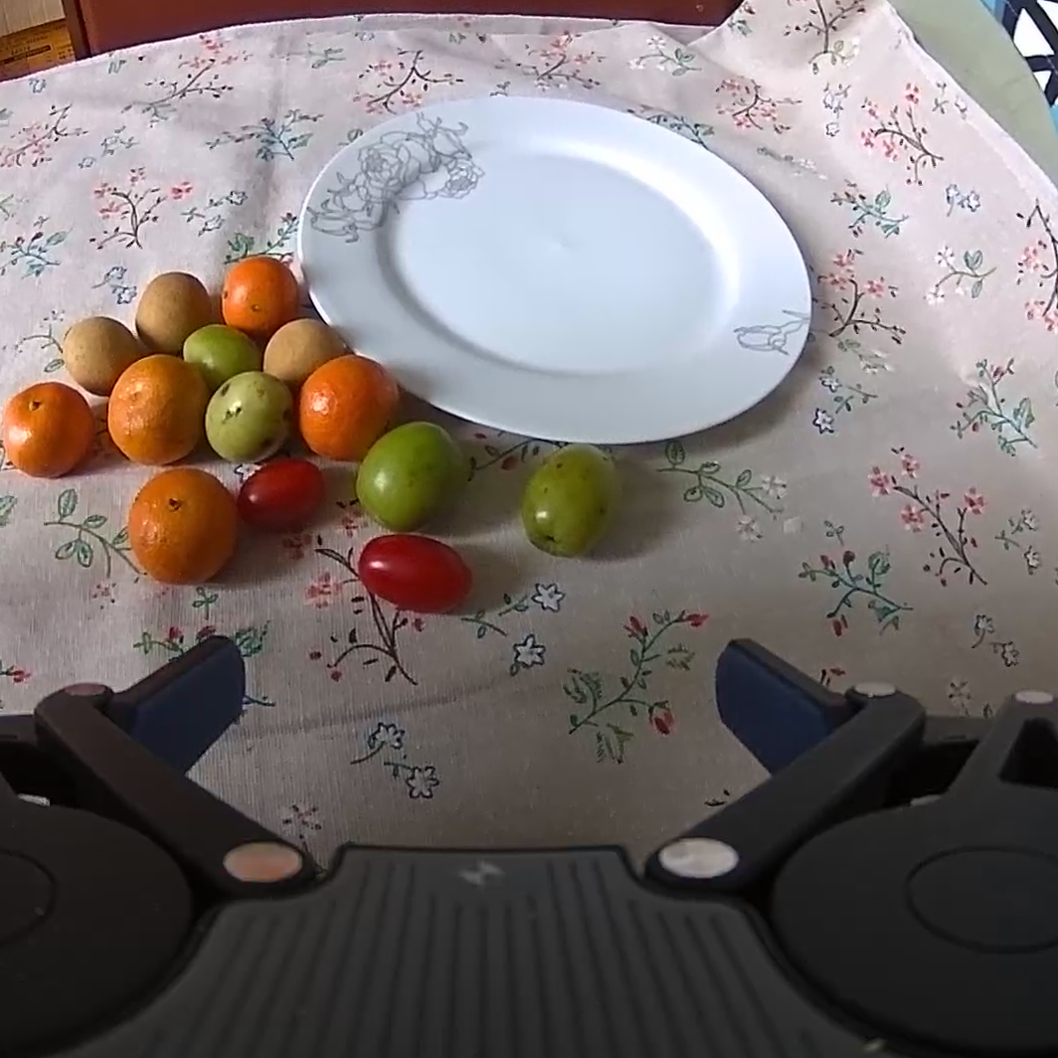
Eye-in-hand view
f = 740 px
| width of the cherry tomato at (409, 572) in scene (m) | 0.021 |
| the cherry tomato at (409, 572) span (m) | 0.032 |
| 3D distance between the white plate at (547, 266) and the cherry tomato at (409, 572) (m) | 0.145 |
